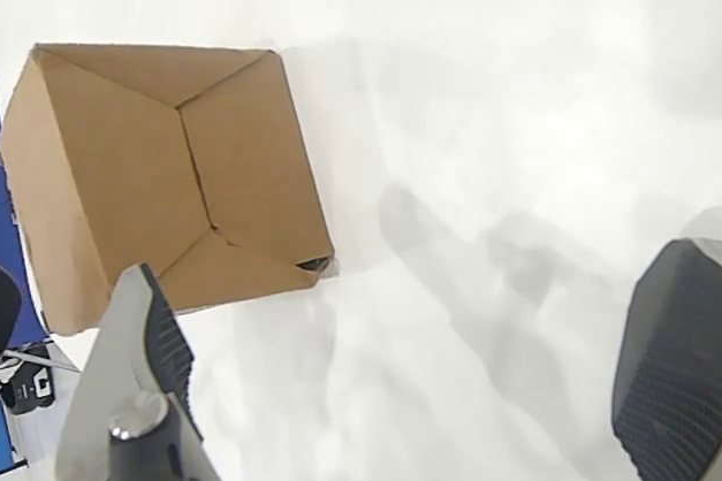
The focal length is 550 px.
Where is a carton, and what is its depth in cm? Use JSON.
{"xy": [172, 181], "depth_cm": 17.4}
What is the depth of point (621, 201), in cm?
12.6
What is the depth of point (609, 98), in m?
0.124
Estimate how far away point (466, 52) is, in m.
0.148
